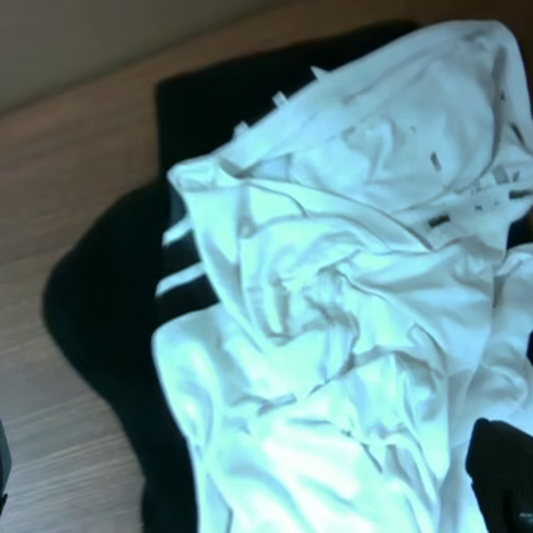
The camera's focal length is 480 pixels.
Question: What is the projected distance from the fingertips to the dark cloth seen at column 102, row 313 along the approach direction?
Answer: 17.9 cm

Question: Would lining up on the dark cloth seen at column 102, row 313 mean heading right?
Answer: no

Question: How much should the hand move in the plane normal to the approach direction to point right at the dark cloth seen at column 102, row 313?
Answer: 8.9 cm left; 7.5 cm down

